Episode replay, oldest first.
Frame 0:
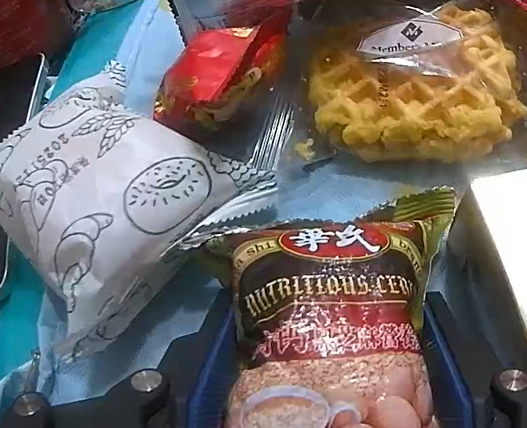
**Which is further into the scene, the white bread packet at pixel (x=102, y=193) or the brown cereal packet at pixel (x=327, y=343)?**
white bread packet

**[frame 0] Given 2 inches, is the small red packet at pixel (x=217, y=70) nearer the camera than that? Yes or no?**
no

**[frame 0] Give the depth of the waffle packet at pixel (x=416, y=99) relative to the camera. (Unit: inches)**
5.3

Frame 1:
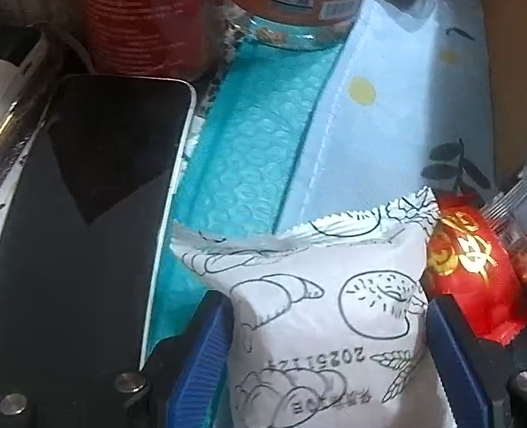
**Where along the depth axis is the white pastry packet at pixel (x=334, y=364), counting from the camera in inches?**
4.0

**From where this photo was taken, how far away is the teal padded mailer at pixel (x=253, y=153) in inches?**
6.8

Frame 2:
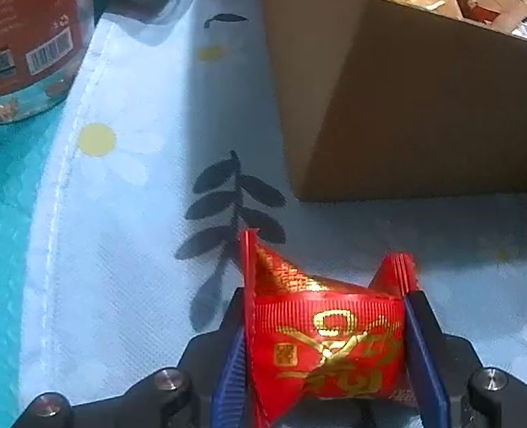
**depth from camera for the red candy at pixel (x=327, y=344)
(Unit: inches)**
3.7

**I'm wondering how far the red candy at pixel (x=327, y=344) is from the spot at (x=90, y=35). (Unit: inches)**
6.6

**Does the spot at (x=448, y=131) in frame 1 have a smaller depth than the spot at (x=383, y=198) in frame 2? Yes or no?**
no

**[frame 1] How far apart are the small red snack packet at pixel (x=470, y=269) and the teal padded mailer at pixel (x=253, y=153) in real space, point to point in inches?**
3.8

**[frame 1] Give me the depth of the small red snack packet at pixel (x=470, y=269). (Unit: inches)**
4.9

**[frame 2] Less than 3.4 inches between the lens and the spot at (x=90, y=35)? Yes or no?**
no

